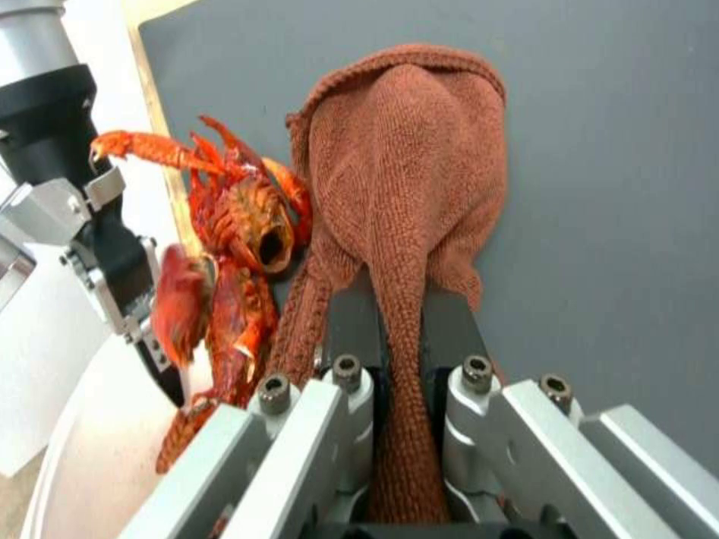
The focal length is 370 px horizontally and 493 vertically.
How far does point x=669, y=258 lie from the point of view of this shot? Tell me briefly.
Around 155 mm.
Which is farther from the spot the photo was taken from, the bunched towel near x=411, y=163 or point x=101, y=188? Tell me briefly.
Point x=101, y=188 is further.
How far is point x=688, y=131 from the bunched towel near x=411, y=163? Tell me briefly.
About 166 mm apart.
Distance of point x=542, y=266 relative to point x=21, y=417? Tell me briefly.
They're about 1084 mm apart.
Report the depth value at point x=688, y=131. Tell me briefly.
I'd estimate 191 mm.
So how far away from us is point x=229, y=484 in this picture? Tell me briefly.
Depth: 69 mm.
